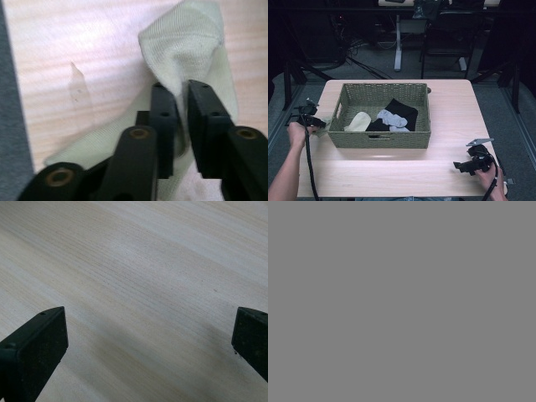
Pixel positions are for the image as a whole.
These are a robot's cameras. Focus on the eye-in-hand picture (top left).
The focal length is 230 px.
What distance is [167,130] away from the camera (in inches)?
3.14

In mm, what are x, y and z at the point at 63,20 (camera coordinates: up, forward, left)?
(45, 133, 39)

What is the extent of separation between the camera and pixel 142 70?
129 millimetres

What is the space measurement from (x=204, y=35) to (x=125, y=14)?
0.168ft

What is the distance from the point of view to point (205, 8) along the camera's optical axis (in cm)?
10.7

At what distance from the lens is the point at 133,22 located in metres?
0.13

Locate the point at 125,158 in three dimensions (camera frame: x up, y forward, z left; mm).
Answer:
(-16, 63, 2)

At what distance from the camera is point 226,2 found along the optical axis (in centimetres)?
13.0

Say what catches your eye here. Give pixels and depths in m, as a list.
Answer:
- pale green sock [180,42]: 0.100 m

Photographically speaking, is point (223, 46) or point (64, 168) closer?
point (64, 168)

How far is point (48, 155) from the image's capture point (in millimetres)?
128

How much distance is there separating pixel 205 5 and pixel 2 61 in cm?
83.1

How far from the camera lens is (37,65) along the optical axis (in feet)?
0.43

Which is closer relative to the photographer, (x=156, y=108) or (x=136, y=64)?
(x=156, y=108)

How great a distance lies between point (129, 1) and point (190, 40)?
5.1 centimetres

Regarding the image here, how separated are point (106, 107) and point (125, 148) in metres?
0.06

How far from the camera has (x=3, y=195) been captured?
2.556 feet

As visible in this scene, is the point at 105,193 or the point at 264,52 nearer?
the point at 105,193
